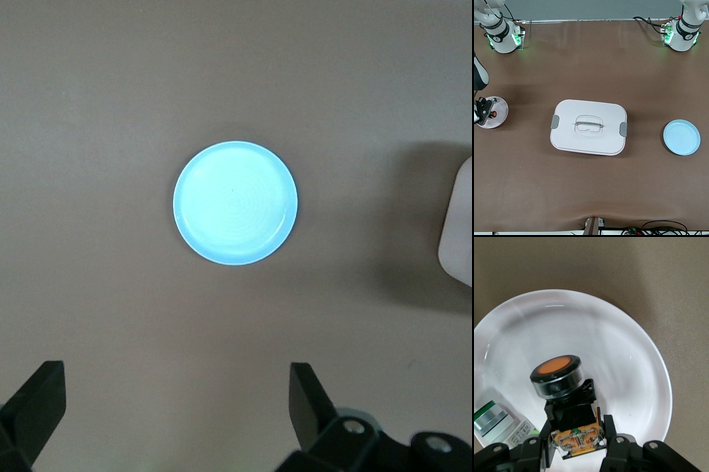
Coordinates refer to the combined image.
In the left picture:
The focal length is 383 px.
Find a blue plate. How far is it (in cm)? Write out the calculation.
Location: (235, 202)
Opposite edges: (173, 202), (298, 202)
Size in the image = 298 − 173 = 125 px
Actual size ≈ 18.8 cm
Depth = focal length × actual size / size in the image = 383 × 18.8 / 125 = 57.6 cm
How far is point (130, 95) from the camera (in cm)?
57.2
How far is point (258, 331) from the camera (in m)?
0.626
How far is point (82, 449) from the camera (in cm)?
67.6
